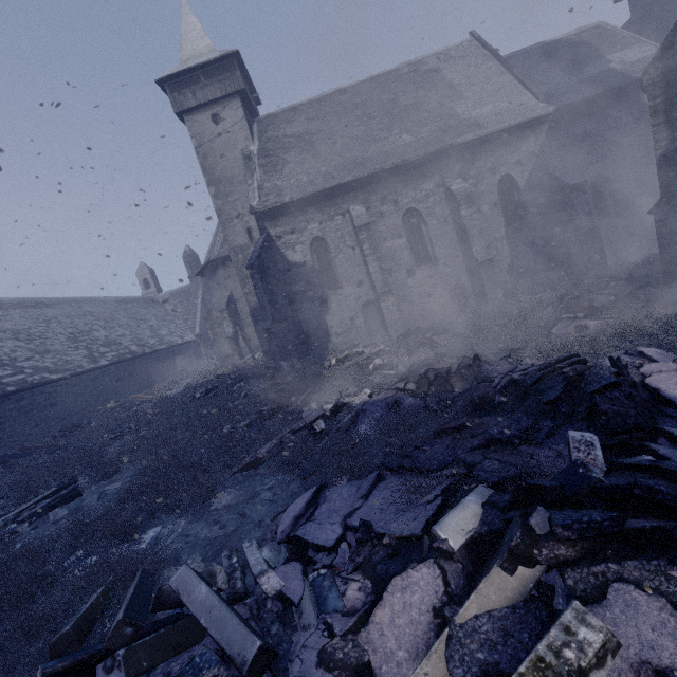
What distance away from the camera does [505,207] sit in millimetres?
15219

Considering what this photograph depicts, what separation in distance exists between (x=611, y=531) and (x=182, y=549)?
403 cm

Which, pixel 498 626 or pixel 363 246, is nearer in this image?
pixel 498 626

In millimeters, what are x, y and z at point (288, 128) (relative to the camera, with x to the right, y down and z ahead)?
(-2628, -10981, 17703)

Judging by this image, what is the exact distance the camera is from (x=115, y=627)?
2.50 m

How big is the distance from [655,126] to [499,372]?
702 cm

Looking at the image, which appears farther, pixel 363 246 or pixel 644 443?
pixel 363 246

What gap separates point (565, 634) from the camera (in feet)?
5.08

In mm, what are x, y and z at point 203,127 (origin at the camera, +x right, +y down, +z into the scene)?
(-6948, -10871, 17438)

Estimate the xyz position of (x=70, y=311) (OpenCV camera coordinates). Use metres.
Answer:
(-20.20, -2.03, 25.50)

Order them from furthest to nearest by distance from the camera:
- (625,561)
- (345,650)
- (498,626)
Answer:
(345,650) > (498,626) > (625,561)

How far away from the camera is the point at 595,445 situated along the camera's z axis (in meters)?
2.88

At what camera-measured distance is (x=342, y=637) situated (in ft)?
7.54

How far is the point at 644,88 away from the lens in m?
7.35

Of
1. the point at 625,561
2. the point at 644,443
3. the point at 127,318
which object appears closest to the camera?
the point at 625,561

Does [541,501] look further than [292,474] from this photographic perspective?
No

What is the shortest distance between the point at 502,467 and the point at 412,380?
3213 millimetres

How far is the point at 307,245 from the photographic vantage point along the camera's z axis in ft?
50.7

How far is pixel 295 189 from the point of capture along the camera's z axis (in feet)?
49.8

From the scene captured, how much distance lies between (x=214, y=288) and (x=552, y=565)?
25.1 m

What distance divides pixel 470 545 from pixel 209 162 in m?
20.0

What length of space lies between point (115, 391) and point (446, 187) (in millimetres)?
21734

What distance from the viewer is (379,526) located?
3170 millimetres
